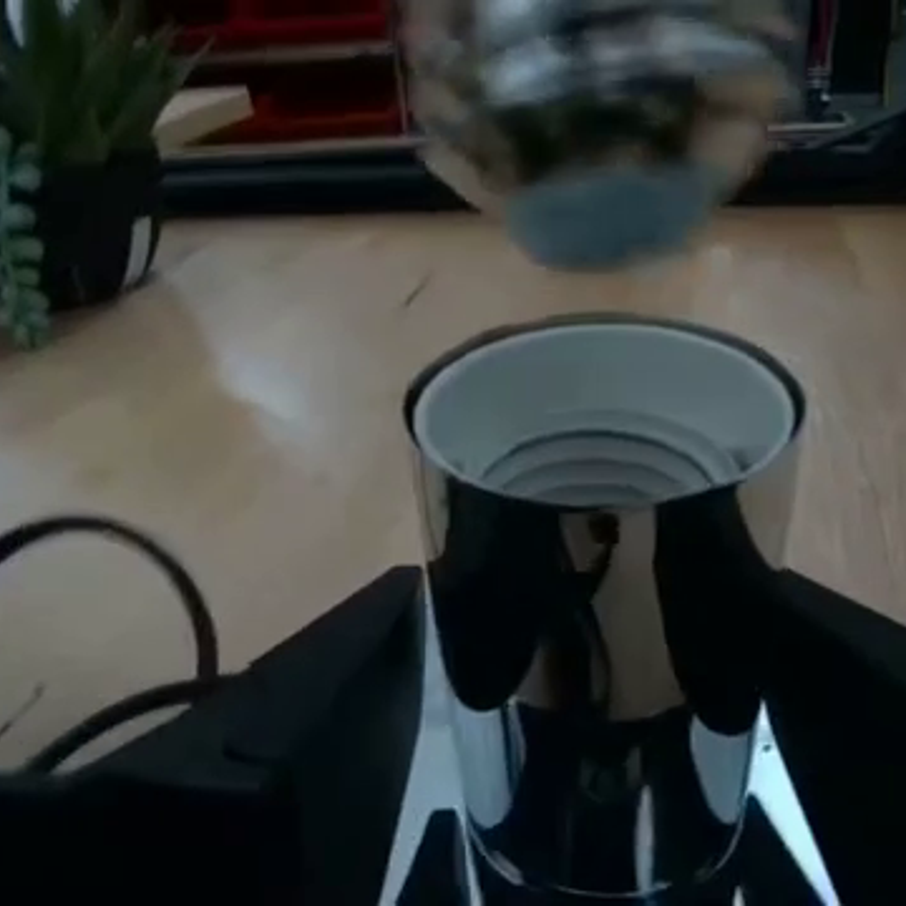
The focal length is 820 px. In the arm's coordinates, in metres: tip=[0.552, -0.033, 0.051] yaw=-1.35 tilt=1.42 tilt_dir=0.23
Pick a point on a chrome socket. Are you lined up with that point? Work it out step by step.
Chrome socket: at (607, 419)
Going straight down, the gripper lands at: (588, 601)
Offset right in the picture ≈ 0.003 m
Offset up in the picture ≈ -0.001 m
Picture right, in the arm's axes = (cos(yaw), sin(yaw)) = (cos(-1.35), sin(-1.35)) = (0.219, -0.976)
Picture up, in the arm's axes = (-sin(yaw), cos(yaw)) = (0.976, 0.219)
Move = offset right × picture right + offset up × picture up = 0.003 × (0.219, -0.976) + (-0.001) × (0.976, 0.219) = (0.000, -0.003) m
New position = tip + move = (0.552, -0.033) + (0.000, -0.003) = (0.552, -0.036) m
Length of the move = √(0.000² + (-0.003)²) = 0.003 m
Lined up (within 0.02 m)? 0.003 < 0.02, so yes
